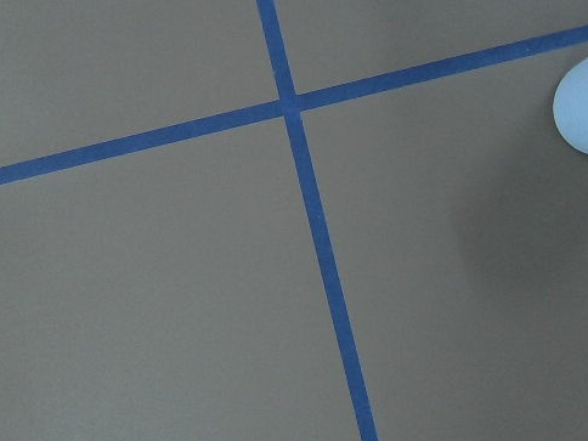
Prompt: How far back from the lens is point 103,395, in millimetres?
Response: approx. 339 mm

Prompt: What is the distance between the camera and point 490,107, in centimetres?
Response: approx. 34 cm

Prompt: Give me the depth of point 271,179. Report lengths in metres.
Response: approx. 0.33 m

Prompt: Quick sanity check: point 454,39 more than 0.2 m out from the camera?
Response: yes

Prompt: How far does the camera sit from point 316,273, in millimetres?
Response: approx. 339 mm

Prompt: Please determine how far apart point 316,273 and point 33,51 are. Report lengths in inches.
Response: approx. 8 in

